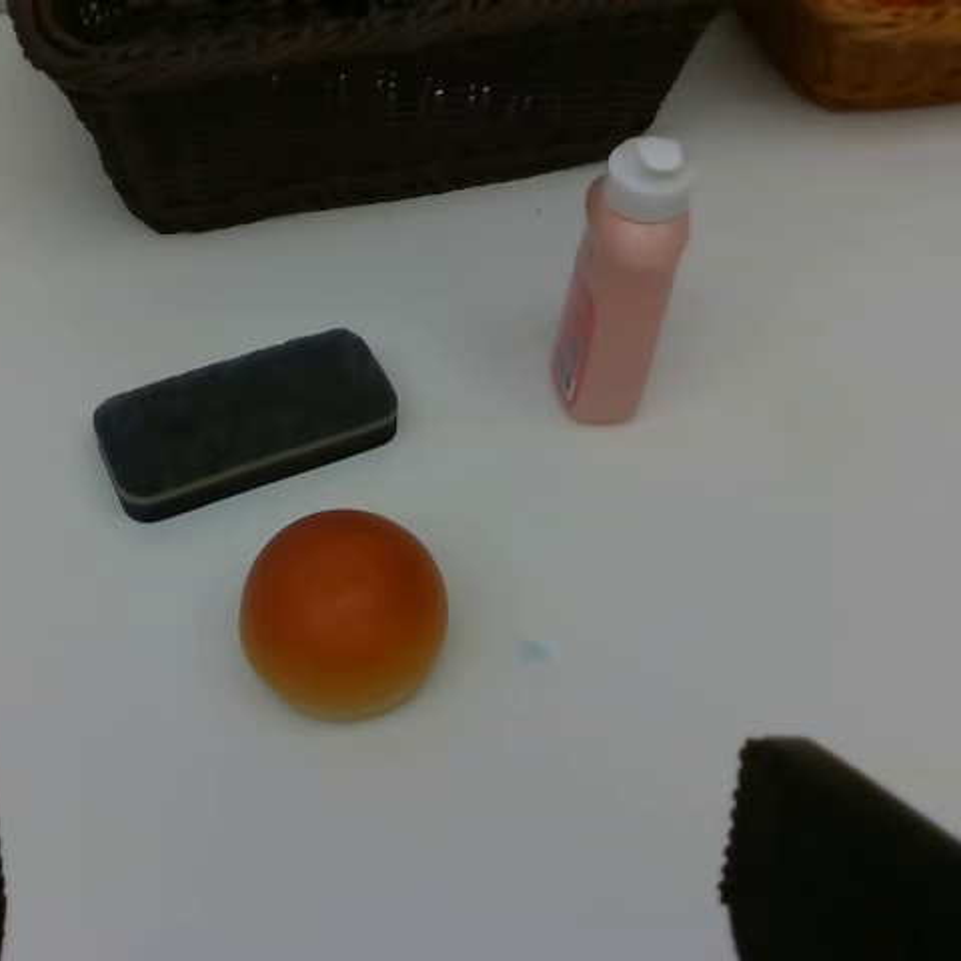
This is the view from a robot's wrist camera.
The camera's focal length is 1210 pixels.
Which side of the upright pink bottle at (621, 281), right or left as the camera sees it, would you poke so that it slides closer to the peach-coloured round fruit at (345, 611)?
right
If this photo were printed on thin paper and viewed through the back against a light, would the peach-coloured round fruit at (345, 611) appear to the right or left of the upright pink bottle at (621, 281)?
right
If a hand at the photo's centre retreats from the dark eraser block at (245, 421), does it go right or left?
right
